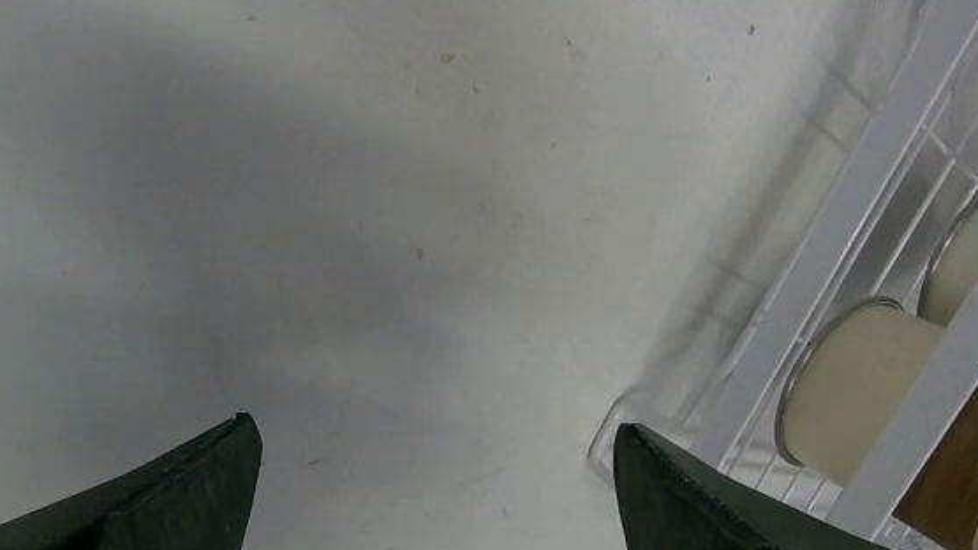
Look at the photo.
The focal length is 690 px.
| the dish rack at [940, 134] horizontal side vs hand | Right. |
